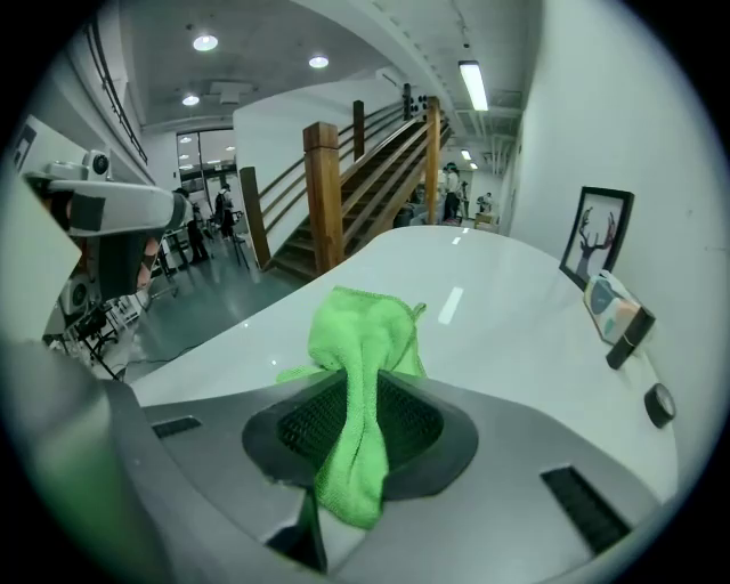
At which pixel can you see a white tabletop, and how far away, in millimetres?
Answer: x=502, y=319, 166 millimetres
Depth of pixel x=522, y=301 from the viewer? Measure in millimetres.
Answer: 190
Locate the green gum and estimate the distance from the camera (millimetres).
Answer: Not in this picture.
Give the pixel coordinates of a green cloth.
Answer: x=358, y=354
